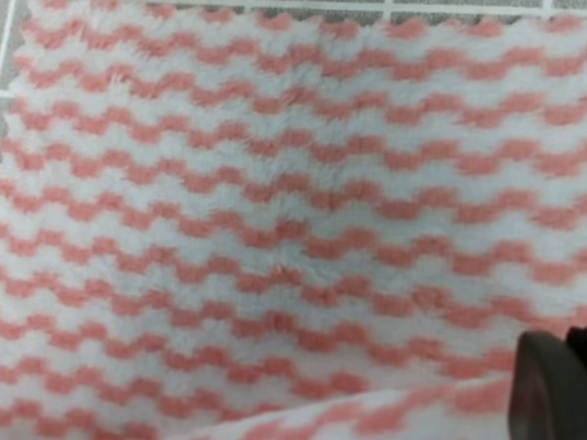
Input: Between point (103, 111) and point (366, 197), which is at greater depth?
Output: point (103, 111)
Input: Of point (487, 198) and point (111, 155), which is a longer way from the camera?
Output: point (111, 155)
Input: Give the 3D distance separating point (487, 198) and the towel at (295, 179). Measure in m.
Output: 0.059 metres
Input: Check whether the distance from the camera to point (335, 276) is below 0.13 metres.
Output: no
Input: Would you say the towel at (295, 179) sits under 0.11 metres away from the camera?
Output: no
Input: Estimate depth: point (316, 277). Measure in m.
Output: 0.204 metres
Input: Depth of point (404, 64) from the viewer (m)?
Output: 0.208 metres
